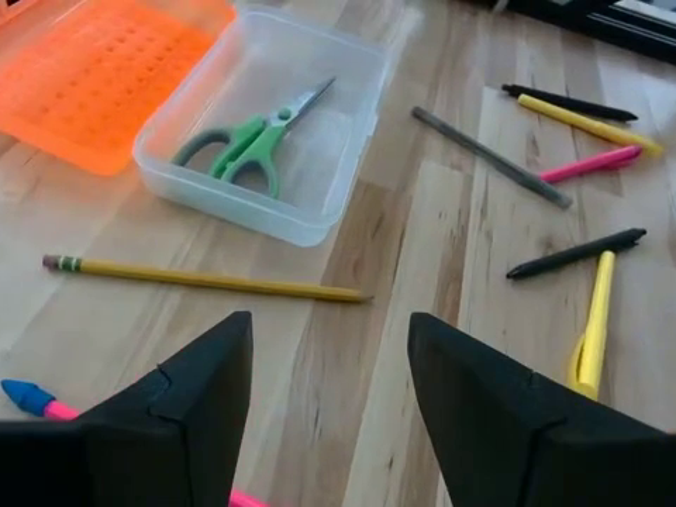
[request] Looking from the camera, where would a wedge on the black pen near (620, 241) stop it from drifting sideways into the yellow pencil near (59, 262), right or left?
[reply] left
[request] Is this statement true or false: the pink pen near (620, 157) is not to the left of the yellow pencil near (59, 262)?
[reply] true
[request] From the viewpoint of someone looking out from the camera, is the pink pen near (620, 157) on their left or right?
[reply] right
